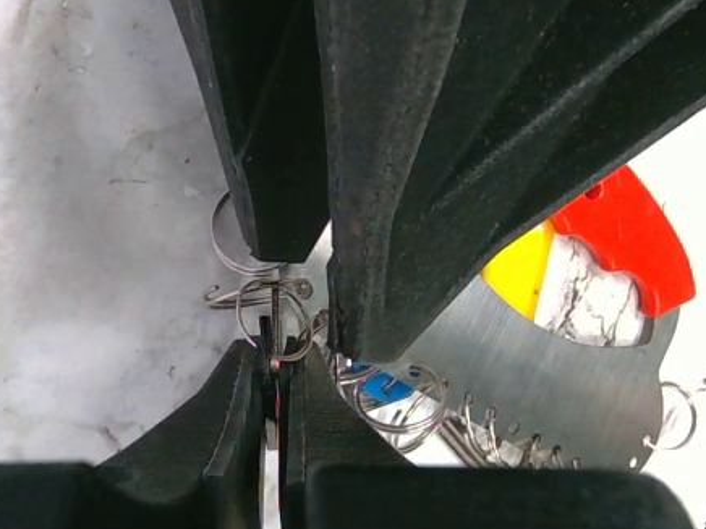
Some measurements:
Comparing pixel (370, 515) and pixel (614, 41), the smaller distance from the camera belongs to pixel (370, 515).
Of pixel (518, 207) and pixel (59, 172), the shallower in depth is pixel (518, 207).
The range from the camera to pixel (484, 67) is 3 inches.
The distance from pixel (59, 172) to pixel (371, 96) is 4 inches.
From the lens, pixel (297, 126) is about 4 inches away.
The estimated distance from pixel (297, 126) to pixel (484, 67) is 2 inches.
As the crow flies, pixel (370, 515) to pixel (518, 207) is 3 inches.
